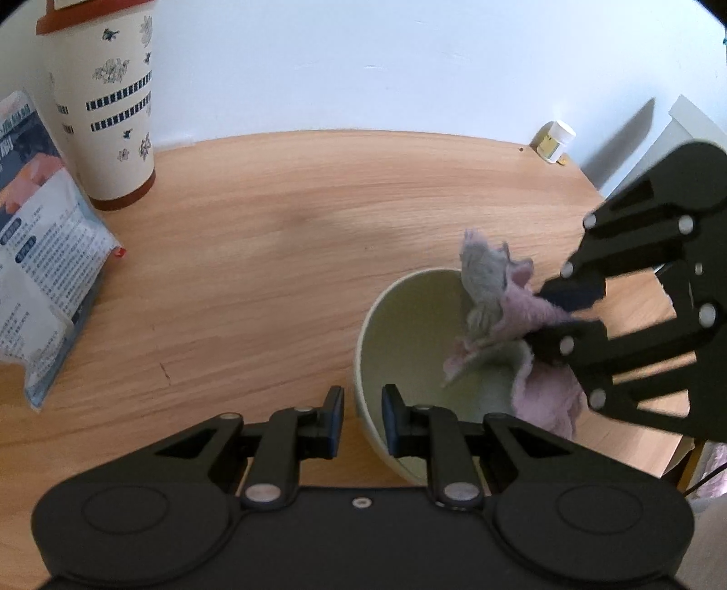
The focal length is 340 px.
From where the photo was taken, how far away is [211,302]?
21.4 centimetres

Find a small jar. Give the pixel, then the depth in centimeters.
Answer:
(555, 142), 45.0 centimeters

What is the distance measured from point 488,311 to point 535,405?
0.05 meters

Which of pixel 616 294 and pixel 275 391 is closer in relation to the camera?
pixel 275 391

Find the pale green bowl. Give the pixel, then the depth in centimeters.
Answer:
(409, 327), 17.6 centimeters

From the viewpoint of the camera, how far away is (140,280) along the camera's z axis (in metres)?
0.20

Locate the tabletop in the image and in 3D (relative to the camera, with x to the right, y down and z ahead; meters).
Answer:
[273, 218], at (-0.074, -0.075, 0.264)

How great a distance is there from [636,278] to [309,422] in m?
0.55

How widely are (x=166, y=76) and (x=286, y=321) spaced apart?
0.25 meters

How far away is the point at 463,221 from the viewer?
12.96 inches

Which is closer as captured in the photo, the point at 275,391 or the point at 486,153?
the point at 275,391

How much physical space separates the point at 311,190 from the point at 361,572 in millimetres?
295

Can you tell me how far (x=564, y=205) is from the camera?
42.7 centimetres

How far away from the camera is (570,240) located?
38.3cm

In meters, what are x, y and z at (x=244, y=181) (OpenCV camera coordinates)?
(-0.107, -0.116, 0.277)

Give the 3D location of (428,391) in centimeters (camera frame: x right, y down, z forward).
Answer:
(3.6, 4.5, 18.4)

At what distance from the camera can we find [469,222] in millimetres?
332

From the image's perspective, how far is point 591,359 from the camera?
0.11m

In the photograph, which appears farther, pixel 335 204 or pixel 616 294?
pixel 616 294

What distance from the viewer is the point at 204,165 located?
0.898ft
